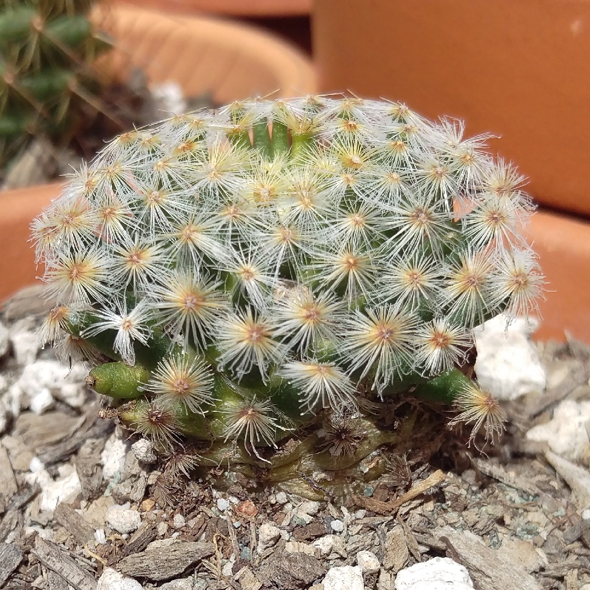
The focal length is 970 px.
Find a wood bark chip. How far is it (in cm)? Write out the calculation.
Position in the image: (164, 560)
Edges: (118, 570), (214, 549)
Size in the image = √((214 − 118)² + (570 − 549)²) = 98 px
True size ≈ 1.0 cm
Depth = focal length × true size ÷ size in the image = 970 × 1.0 ÷ 98 = 9.9 cm
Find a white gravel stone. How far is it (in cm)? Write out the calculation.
Position in the image: (508, 358)
Edges: (496, 317), (520, 396)
Size in the image = √((520 − 496)² + (396 − 317)²) = 83 px
True size ≈ 1.0 cm
Depth = focal length × true size ÷ size in the image = 970 × 1.0 ÷ 83 = 11.7 cm
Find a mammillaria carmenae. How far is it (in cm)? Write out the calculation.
Position in the image: (284, 266)
Edges: (51, 291), (525, 242)
Size in the image = √((525 − 51)² + (291 − 242)²) = 477 px
True size ≈ 4.7 cm
Depth = focal length × true size ÷ size in the image = 970 × 4.7 ÷ 477 = 9.6 cm
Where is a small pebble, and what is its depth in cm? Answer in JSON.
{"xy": [123, 519], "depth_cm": 10.5}
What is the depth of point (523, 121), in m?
0.14
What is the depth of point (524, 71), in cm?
13.3
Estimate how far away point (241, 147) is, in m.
0.10
